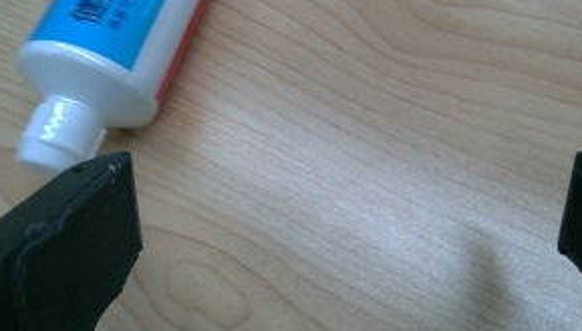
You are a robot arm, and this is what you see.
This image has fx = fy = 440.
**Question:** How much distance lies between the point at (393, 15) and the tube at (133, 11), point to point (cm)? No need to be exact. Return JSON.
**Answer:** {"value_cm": 9}

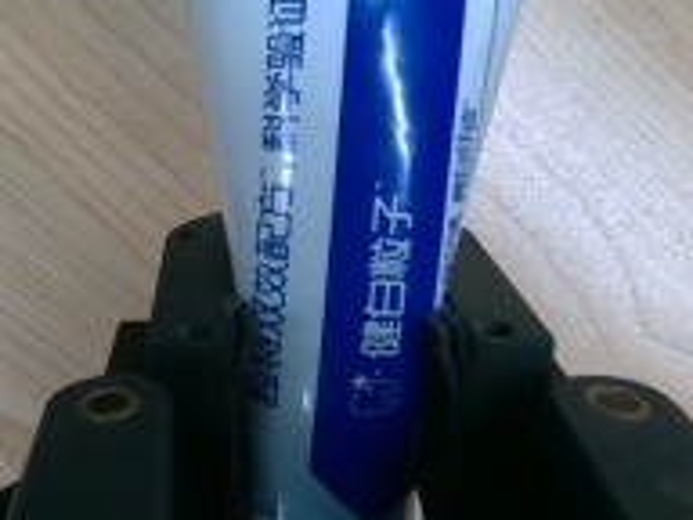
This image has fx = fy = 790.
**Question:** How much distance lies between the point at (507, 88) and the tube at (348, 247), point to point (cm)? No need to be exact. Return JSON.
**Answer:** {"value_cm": 12}

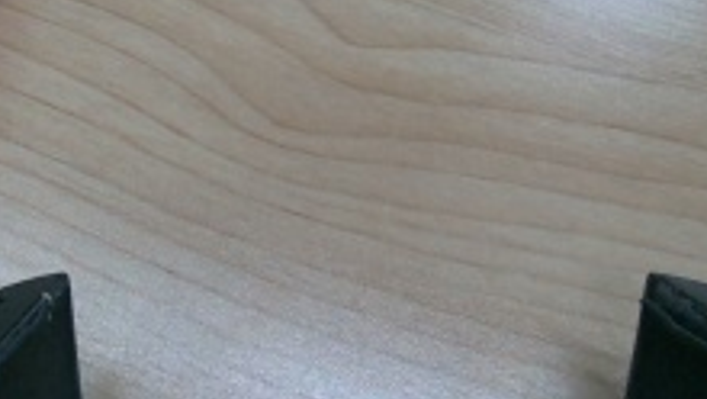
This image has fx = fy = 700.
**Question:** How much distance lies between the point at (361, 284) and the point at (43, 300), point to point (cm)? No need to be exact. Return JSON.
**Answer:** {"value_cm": 5}

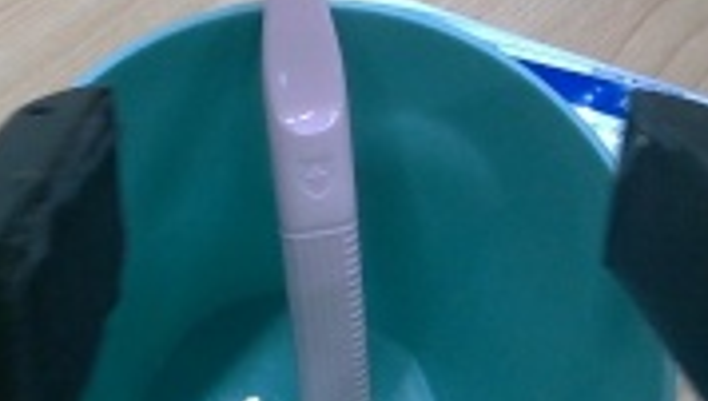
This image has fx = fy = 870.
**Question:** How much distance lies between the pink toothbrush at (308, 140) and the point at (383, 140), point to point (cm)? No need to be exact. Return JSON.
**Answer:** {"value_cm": 3}

